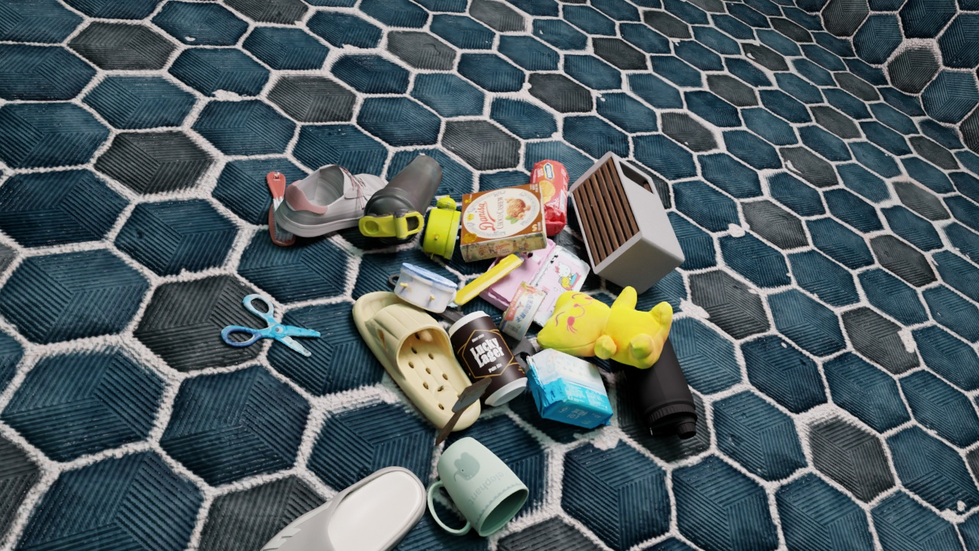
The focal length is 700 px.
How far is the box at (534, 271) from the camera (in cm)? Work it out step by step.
Edges: (503, 310), (567, 249)
True span across the view ≈ 15.2 cm
Apparent span = √((567 - 503)² + (310 - 249)²) = 88 px
Distance from the camera = focal length × true span / apparent span = 700 × 15.2 / 88 = 120.9 cm
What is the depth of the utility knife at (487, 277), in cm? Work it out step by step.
Edges: (452, 304), (519, 256)
True span across the view ≈ 13.4 cm
Apparent span = √((519 - 452)² + (304 - 256)²) = 82 px
Distance from the camera = focal length × true span / apparent span = 700 × 13.4 / 82 = 114.4 cm
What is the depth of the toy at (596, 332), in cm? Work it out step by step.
Edges: (553, 311), (669, 333)
True span across the view ≈ 18.3 cm
Apparent span = √((669 - 553)² + (333 - 311)²) = 118 px
Distance from the camera = focal length × true span / apparent span = 700 × 18.3 / 118 = 108.6 cm
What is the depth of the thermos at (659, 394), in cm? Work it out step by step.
Edges: (662, 350), (696, 433)
True span across the view ≈ 14.2 cm
Apparent span = √((696 - 662)² + (433 - 350)²) = 90 px
Distance from the camera = focal length × true span / apparent span = 700 × 14.2 / 90 = 110.4 cm
